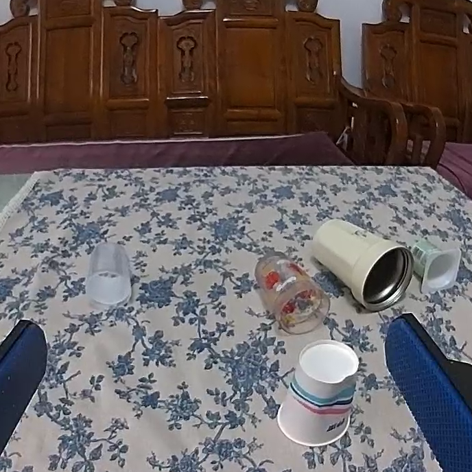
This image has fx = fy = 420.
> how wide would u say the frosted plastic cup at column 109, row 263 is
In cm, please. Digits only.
5.4
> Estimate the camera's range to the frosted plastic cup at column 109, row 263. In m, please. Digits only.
0.514
